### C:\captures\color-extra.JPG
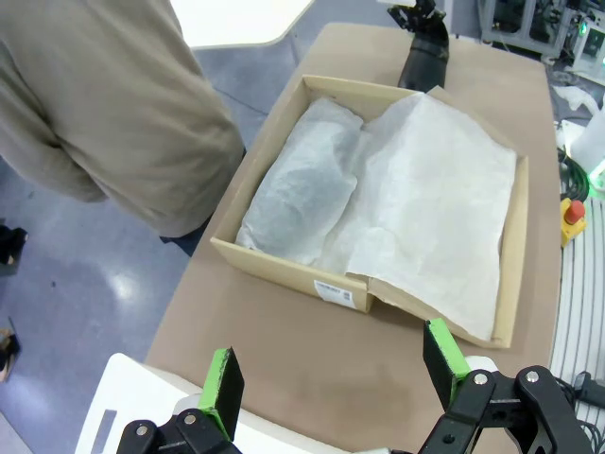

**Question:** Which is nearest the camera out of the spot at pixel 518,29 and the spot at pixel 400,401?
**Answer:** spot at pixel 400,401

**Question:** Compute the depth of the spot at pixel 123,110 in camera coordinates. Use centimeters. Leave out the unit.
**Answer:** 41.5

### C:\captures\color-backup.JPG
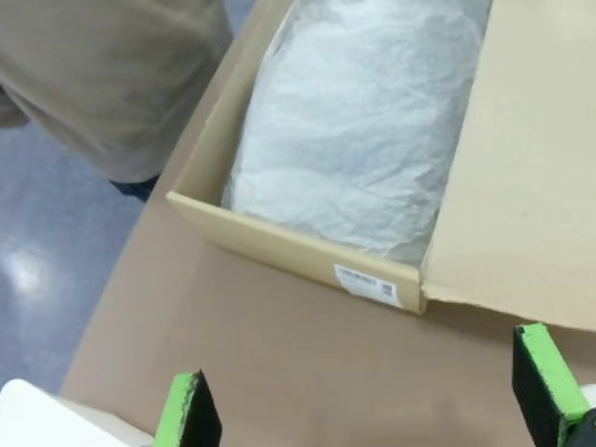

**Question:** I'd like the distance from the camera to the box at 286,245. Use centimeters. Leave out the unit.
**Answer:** 42.7

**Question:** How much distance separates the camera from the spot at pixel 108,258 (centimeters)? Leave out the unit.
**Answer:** 155.5

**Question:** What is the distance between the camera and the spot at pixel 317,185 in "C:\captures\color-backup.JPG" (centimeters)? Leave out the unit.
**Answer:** 41.5

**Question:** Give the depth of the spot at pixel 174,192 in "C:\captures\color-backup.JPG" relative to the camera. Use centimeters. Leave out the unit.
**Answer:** 44.1

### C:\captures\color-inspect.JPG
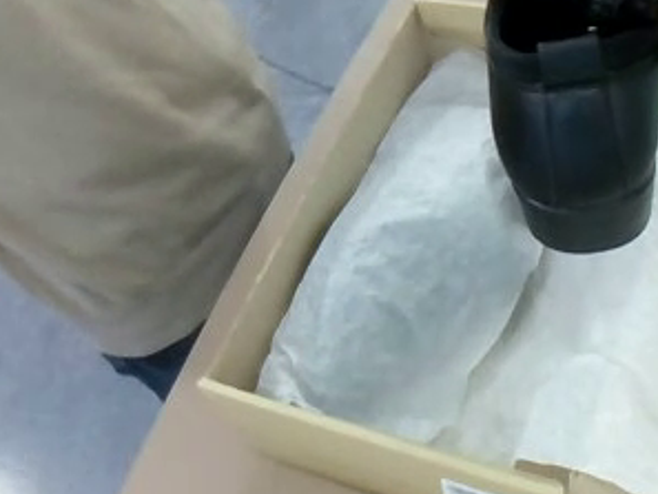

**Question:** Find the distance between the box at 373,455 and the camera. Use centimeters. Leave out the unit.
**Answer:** 41.4

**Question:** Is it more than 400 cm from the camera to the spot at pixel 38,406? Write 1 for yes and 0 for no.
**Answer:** 0

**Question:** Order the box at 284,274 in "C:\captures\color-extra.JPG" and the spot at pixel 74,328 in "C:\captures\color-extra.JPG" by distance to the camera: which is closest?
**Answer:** box at 284,274 in "C:\captures\color-extra.JPG"

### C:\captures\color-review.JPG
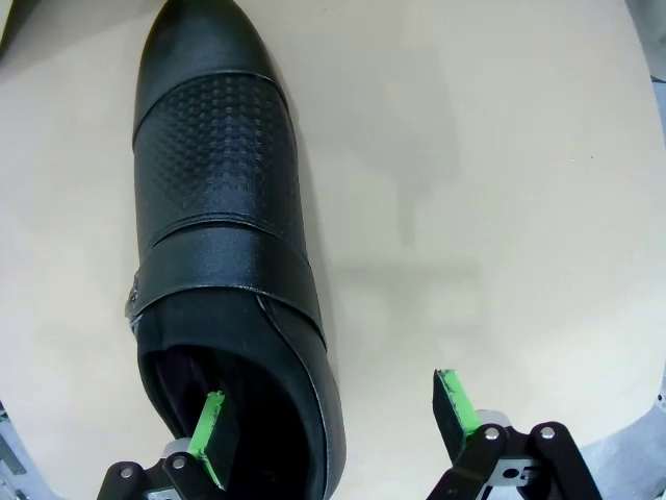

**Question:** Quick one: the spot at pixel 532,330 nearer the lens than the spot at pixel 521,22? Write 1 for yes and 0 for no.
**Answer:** 0

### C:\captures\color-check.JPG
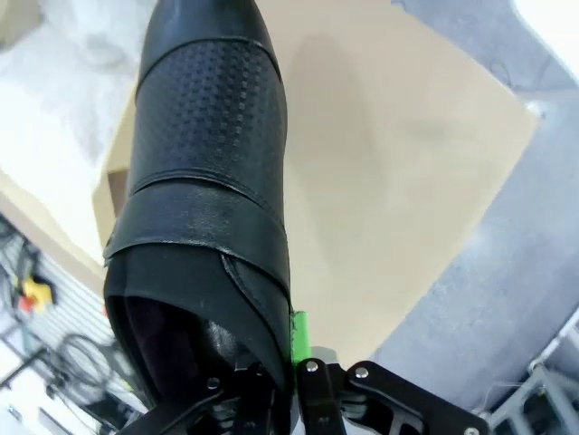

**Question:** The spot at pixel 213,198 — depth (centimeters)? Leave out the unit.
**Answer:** 9.6

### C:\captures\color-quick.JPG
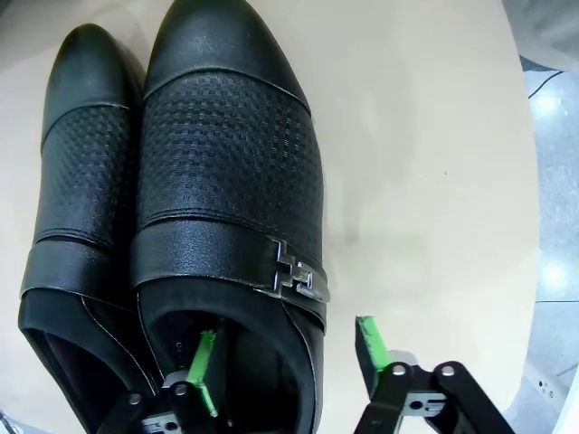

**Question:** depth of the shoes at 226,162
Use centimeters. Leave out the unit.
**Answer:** 11.8

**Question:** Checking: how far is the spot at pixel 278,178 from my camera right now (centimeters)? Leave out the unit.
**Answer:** 12.3

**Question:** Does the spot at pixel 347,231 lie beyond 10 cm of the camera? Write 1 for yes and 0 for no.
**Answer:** 1

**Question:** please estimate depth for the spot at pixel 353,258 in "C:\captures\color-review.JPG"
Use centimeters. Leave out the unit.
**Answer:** 20.7

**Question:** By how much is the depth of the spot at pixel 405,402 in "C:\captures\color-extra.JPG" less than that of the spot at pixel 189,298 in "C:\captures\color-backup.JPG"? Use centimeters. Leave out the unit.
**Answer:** 10.3

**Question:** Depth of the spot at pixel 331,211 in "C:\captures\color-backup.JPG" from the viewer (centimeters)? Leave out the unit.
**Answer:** 41.8

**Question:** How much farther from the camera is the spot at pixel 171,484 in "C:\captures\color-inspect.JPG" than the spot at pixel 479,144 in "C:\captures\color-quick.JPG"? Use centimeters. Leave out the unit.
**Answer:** 37.0

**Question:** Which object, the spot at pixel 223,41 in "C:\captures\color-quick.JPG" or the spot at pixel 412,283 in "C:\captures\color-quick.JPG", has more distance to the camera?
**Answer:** spot at pixel 412,283 in "C:\captures\color-quick.JPG"

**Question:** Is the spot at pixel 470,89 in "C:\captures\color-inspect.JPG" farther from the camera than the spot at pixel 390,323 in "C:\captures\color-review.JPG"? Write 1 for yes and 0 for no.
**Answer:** 1

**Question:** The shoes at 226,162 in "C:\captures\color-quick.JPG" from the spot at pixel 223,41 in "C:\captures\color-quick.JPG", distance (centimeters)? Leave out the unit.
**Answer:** 7.0

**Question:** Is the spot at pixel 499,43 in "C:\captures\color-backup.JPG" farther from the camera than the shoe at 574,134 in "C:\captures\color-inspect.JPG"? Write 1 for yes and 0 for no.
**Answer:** 1

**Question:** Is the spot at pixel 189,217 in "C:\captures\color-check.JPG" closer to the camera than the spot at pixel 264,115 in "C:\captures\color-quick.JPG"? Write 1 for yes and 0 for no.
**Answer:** 1

